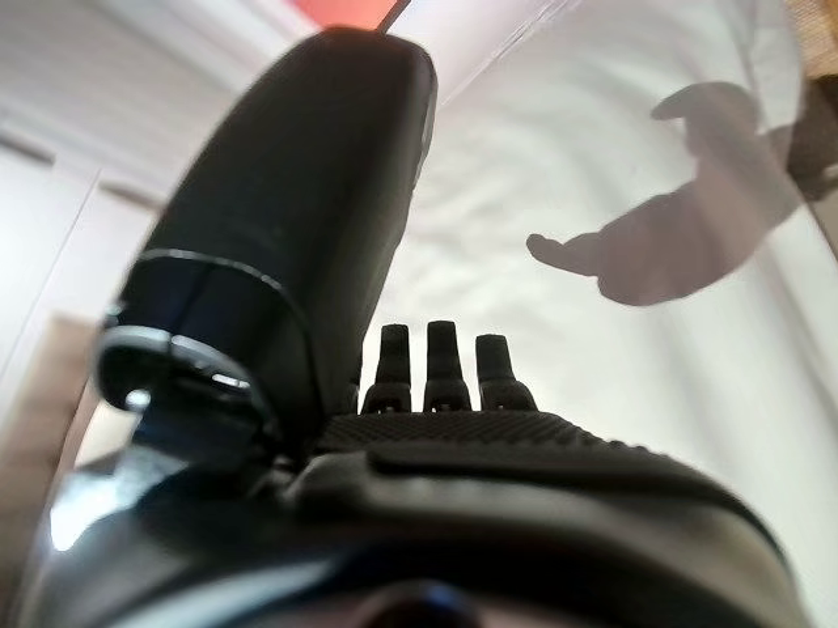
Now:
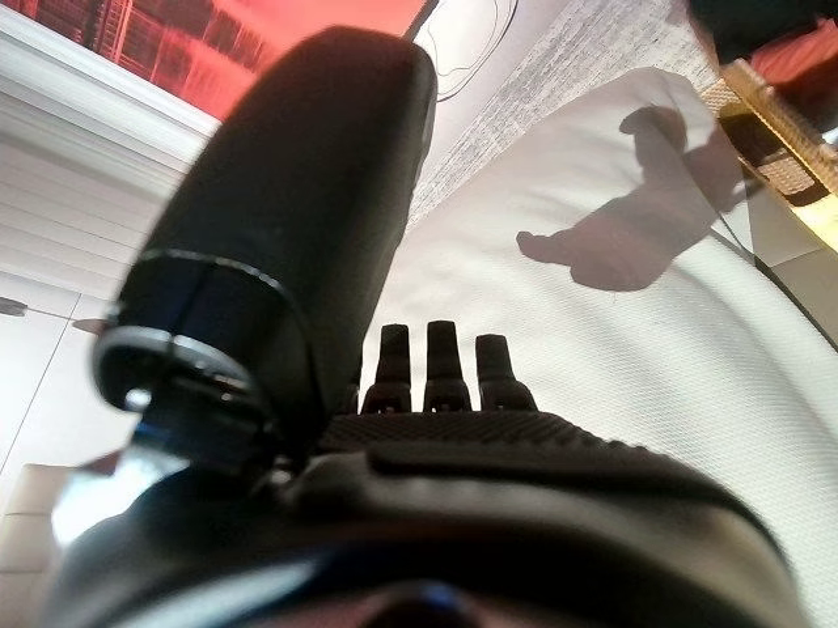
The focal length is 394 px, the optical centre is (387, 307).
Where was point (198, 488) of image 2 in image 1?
on the gripper
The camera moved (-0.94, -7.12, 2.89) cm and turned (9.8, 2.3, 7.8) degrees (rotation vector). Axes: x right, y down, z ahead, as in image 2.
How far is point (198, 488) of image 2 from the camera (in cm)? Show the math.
In image 1: it moves with the camera, so can't triangulate
Estimated depth: about 5.4 cm
